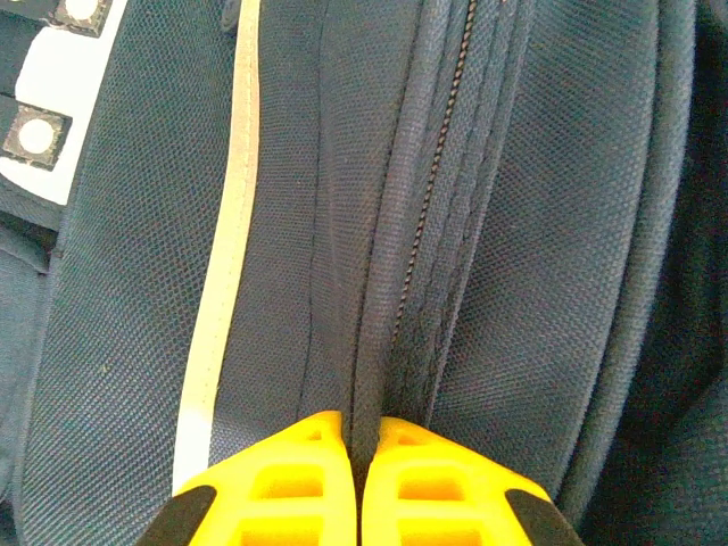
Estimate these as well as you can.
> Okay, pixel (x=349, y=258) versus pixel (x=261, y=123): which one's closer to the camera?
[A] pixel (x=349, y=258)
[B] pixel (x=261, y=123)
A
> Next, the distance between pixel (x=454, y=43) and pixel (x=349, y=258).
[A] 1.6 in
[B] 3.1 in
A
> Find the real distance, not the image one, between pixel (x=578, y=102) and pixel (x=261, y=123).
[A] 0.8 in
[B] 1.7 in
[C] 3.4 in
[D] 0.4 in
C
> From this vantage point, how far off is pixel (x=578, y=258)?
[A] 12.6 in
[B] 6.5 in
[C] 3.4 in
C
